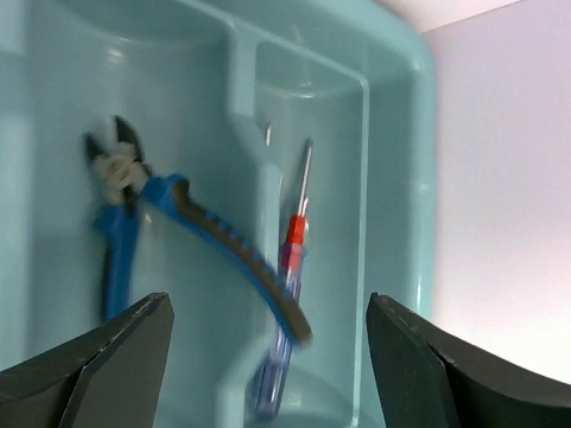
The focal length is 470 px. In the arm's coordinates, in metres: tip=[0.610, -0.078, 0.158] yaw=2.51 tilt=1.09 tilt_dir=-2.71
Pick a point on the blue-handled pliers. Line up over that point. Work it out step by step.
Blue-handled pliers: pixel (129, 178)
Where the gripper would land: (105, 286)
Gap right in the picture ≈ 0.008 m
Gap up in the picture ≈ 0.055 m
Picture right, in the arm's axes = (cos(yaw), sin(yaw)) = (cos(2.51), sin(2.51)) = (-0.807, 0.590)
Picture up, in the arm's axes = (-sin(yaw), cos(yaw)) = (-0.590, -0.807)
Move = gap right · picture right + gap up · picture up = 0.008 · (-0.807, 0.590) + 0.055 · (-0.590, -0.807) = (-0.039, -0.040) m
Goal = tip + move = (0.610, -0.078) + (-0.039, -0.040) = (0.571, -0.118) m
Distance to move = √((-0.039)² + (-0.040)²) = 0.056 m
Lined up before the move (within 0.02 m)? 0.056 ≥ 0.02, so no
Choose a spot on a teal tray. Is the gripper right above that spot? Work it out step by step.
Teal tray: pixel (18, 53)
Where the gripper would land: (105, 286)
Gap right in the picture ≈ -0.053 m
Gap up in the picture ≈ 0.093 m
Picture right, in the arm's axes = (cos(yaw), sin(yaw)) = (cos(2.51), sin(2.51)) = (-0.807, 0.590)
Picture up, in the arm's axes = (-sin(yaw), cos(yaw)) = (-0.590, -0.807)
Move = gap right · picture right + gap up · picture up = -0.053 · (-0.807, 0.590) + 0.093 · (-0.590, -0.807) = (-0.012, -0.106) m
Goal = tip + move = (0.610, -0.078) + (-0.012, -0.106) = (0.598, -0.184) m
Distance to move = √((-0.012)² + (-0.106)²) = 0.107 m
Lined up (within 0.02 m)? 0.107 ≥ 0.02, so no
